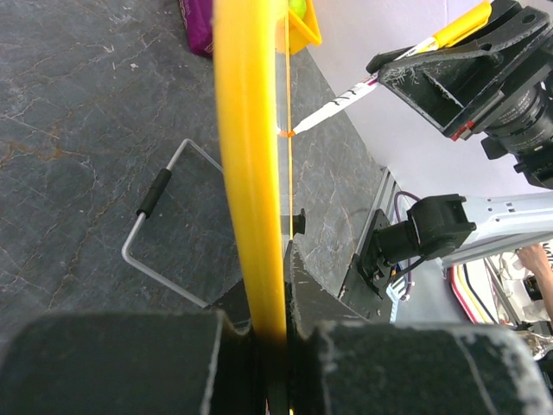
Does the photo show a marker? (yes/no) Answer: Yes.
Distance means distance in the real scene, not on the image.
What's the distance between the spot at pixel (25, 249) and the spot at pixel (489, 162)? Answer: Estimated: 840 millimeters.
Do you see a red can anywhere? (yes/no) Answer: No.
